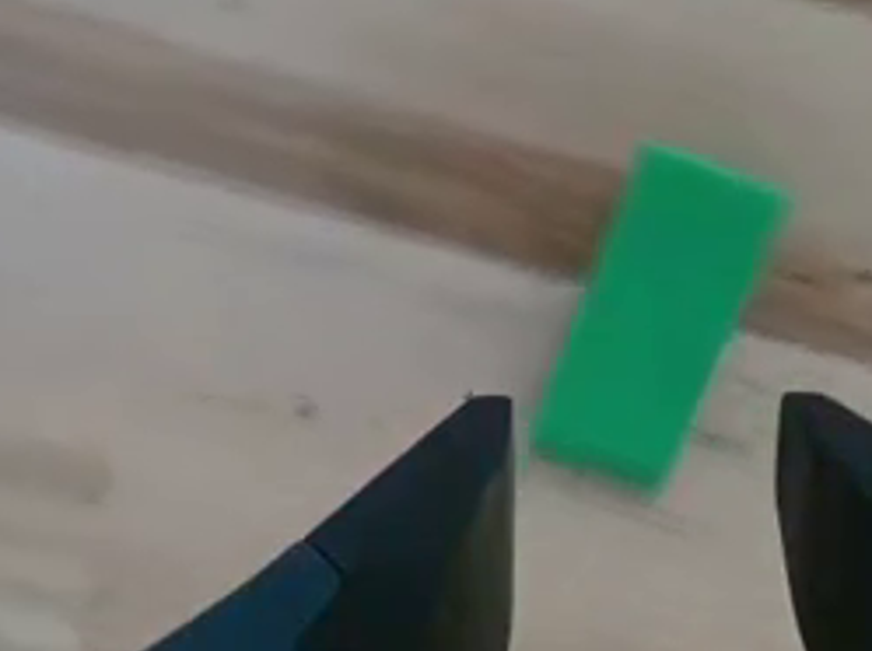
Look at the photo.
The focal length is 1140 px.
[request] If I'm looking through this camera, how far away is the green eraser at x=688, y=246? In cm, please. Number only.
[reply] 14.8
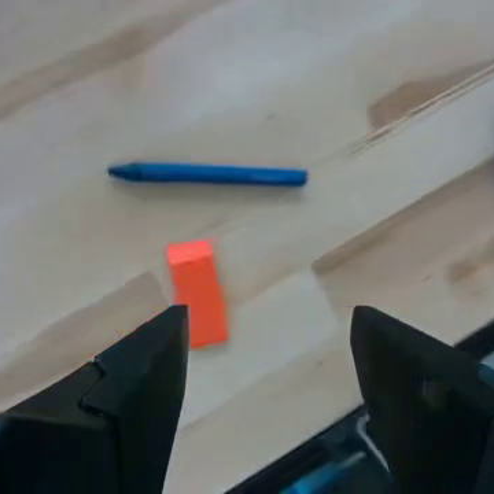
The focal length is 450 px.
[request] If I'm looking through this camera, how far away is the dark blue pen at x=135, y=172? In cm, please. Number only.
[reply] 19.0
